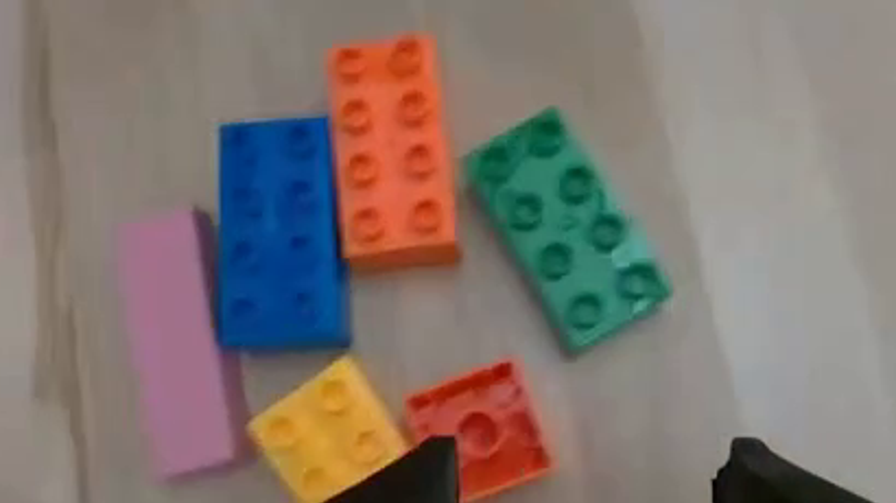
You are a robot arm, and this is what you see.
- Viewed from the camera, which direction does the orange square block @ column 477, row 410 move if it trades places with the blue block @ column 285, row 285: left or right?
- left
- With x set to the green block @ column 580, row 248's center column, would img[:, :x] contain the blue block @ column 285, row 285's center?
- yes
